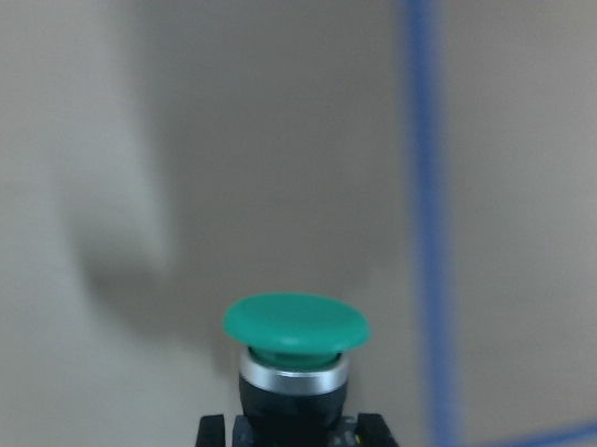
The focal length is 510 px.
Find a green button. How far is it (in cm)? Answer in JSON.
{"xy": [293, 331], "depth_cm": 13.1}
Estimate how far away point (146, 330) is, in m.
0.23
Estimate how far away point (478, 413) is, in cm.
25.3
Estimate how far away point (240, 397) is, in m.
0.14
